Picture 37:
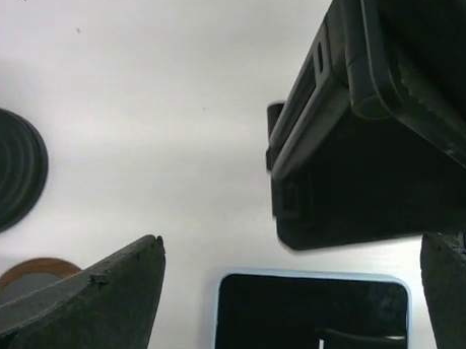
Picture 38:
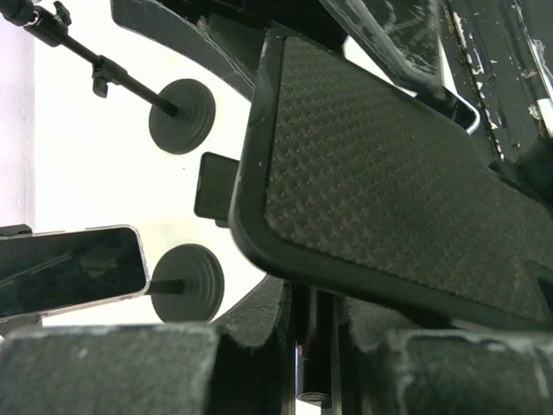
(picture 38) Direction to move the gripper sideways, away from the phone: right.
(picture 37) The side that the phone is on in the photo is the right.
